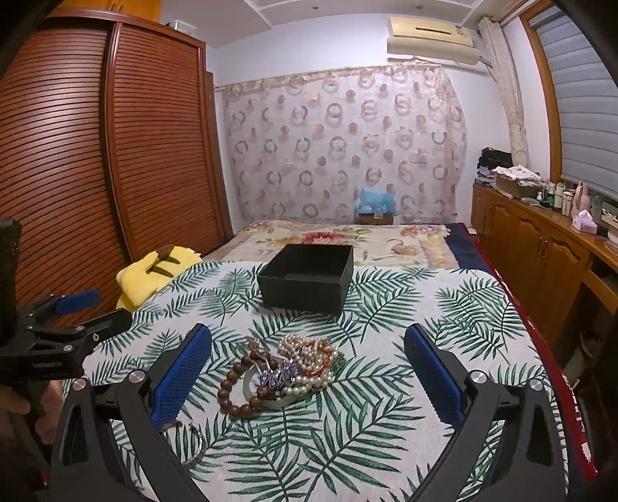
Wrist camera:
Prompt: Could you estimate how much farther the point at (215, 396) is from the camera than the point at (263, 434) in m? Digits only.
Response: 0.04

Prompt: How far is the point at (143, 340) from the point at (215, 396) in m? Digits only.
Response: 0.19

Prompt: Determine whether the point at (175, 333) is positioned at a distance of less than 0.7 m from the camera.
Response: Yes.

Prompt: how far is it the point at (236, 270) to the point at (274, 195)
In m, please. Digits only.
Response: 1.93

